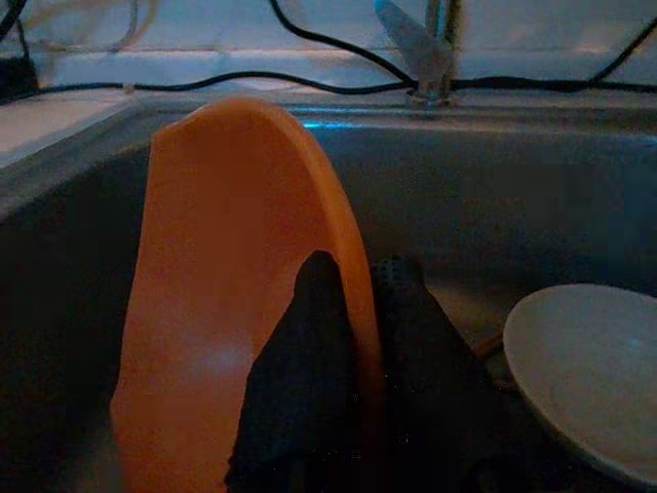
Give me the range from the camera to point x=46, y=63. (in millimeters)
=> 434 millimeters
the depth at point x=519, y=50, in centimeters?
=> 38.7 centimeters
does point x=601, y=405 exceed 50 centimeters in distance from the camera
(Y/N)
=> N
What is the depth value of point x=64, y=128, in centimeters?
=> 32.8 centimeters
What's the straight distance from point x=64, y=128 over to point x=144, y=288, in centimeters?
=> 19.6 centimeters
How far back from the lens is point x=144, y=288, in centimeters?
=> 21.8 centimeters
